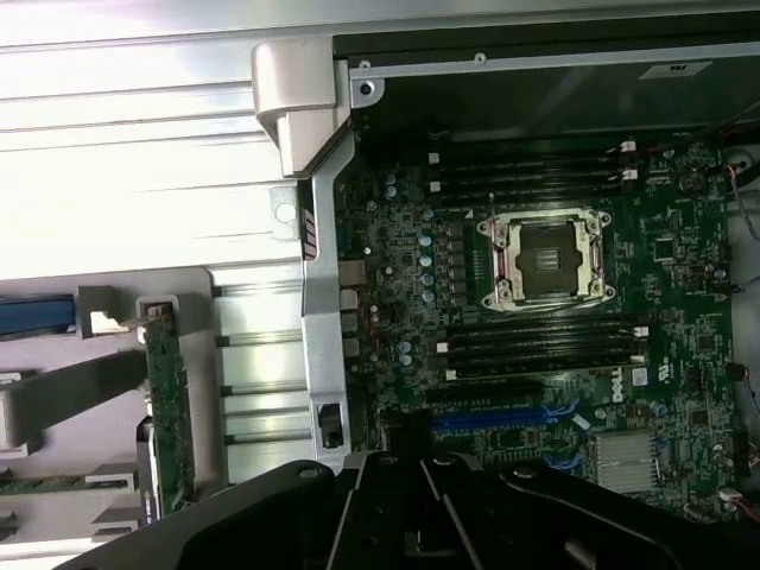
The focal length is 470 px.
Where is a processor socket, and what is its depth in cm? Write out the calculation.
Location: (548, 249)
Opposite edges: (492, 262), (601, 255)
Span in pixels = sqrt((601 - 492)**2 + (262 - 255)**2) = 109 px
Actual span ~ 8.3 cm
Depth = focal length * actual span / span in pixels = 470 * 8.3 / 109 = 35.8 cm
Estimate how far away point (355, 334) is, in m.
0.340
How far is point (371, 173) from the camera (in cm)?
34.8
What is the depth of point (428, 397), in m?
0.352
